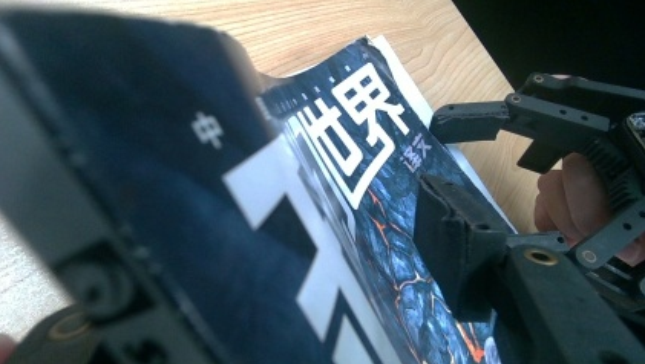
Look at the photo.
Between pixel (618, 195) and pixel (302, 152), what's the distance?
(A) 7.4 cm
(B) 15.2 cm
(B)
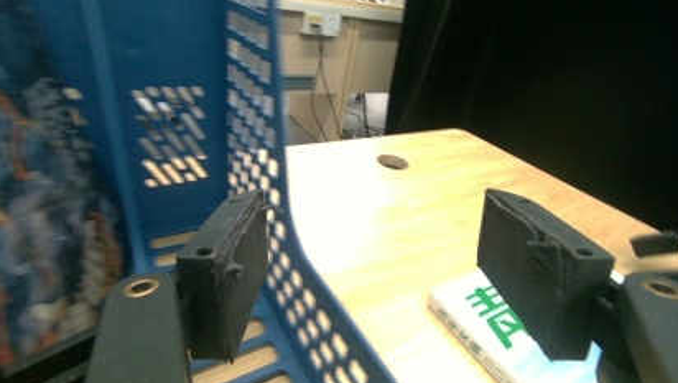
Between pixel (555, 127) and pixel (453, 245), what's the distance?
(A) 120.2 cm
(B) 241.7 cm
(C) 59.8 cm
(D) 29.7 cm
(A)
